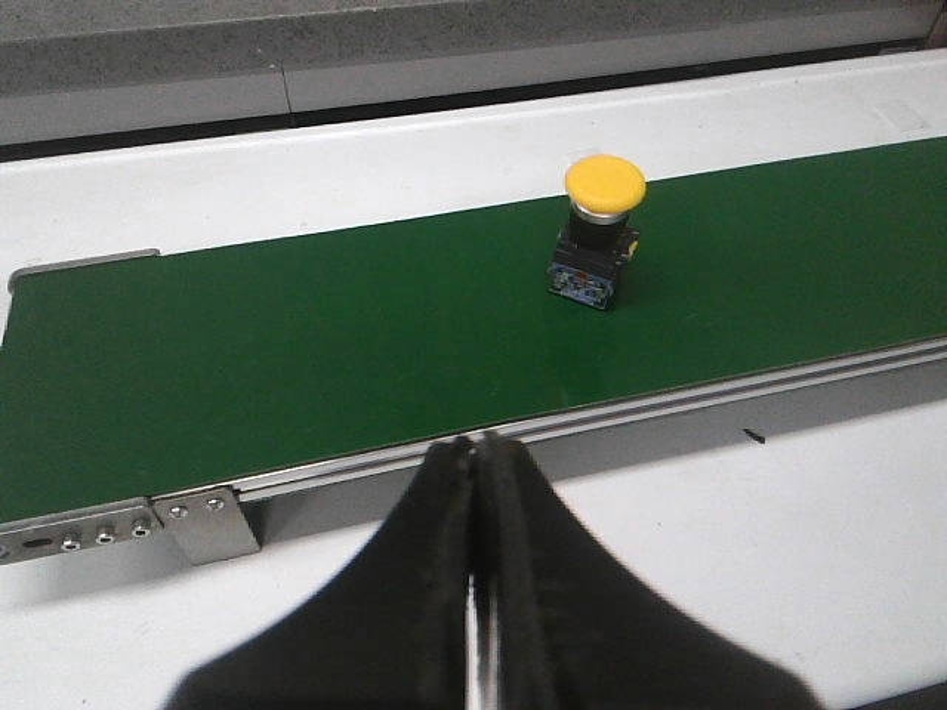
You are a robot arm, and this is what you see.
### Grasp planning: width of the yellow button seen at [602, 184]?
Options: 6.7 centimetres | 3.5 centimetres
3.5 centimetres

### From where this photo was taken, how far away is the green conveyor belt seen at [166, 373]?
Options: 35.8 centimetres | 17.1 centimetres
35.8 centimetres

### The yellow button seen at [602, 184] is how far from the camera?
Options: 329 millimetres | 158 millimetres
329 millimetres

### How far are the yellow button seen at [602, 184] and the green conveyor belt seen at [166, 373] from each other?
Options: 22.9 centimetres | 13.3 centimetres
22.9 centimetres

